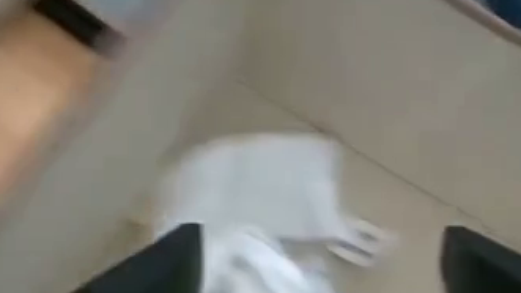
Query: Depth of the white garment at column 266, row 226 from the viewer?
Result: 15.2 inches
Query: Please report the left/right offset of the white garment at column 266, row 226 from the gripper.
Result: left 0.8 inches
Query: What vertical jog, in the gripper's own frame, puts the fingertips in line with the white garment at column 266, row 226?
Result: down 4.9 inches
